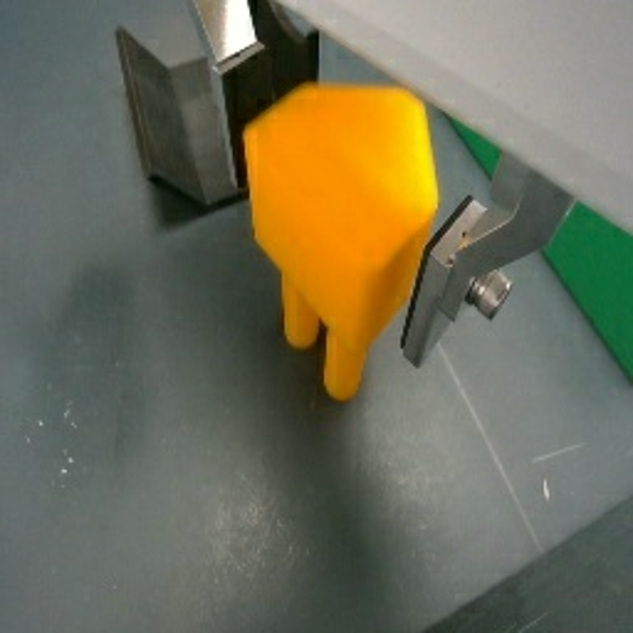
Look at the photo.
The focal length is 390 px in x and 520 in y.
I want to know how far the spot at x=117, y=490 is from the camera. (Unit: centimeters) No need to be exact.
The spot at x=117, y=490 sits about 18 cm away.
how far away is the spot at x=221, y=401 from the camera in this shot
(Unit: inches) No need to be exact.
Somewhere near 8 in.
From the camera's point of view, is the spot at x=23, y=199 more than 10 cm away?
Yes.
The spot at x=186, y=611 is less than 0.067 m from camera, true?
No.
